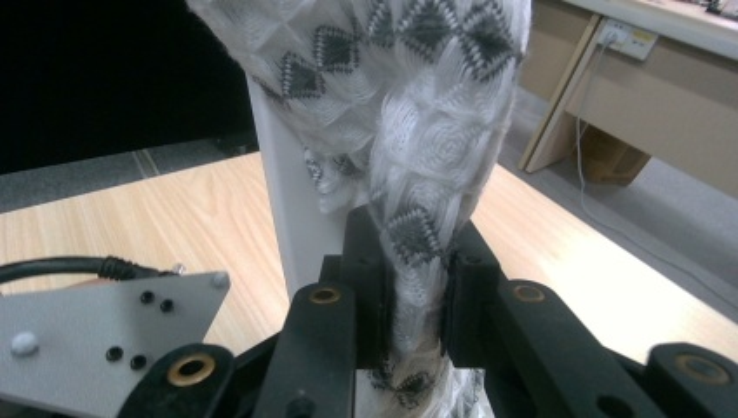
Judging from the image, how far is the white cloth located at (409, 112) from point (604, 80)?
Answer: Best guess: 163.9 cm.
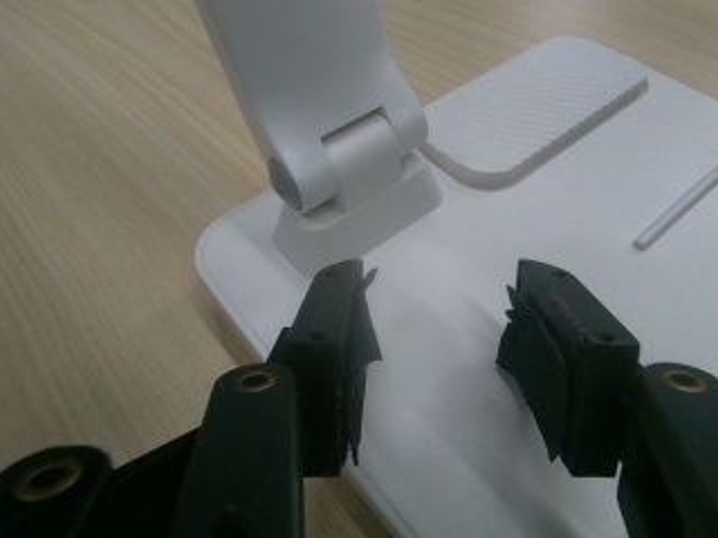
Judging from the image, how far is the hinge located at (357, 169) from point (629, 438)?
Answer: Best guess: 7.7 cm.
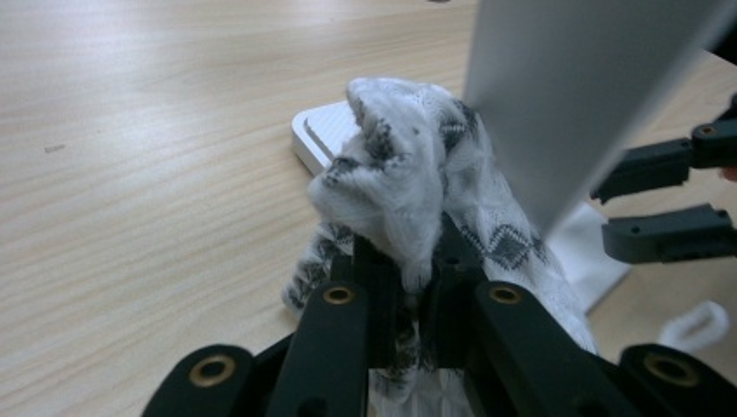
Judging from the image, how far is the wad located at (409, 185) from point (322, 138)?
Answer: Best guess: 13.6 cm.
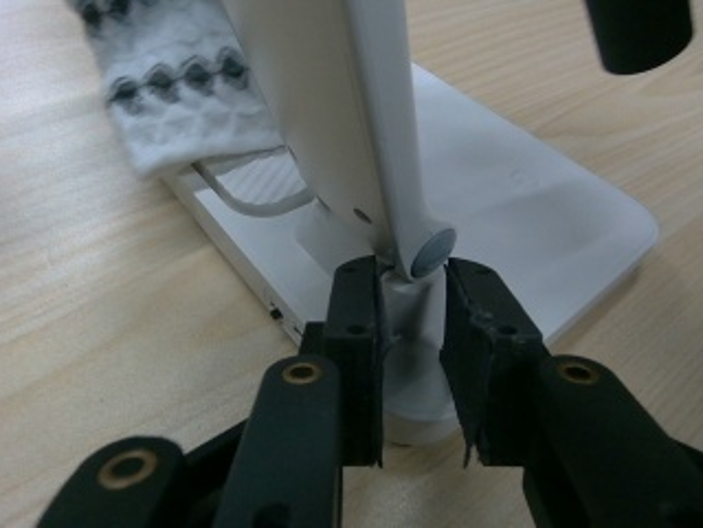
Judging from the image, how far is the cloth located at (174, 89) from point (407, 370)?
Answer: Best guess: 10.7 cm.
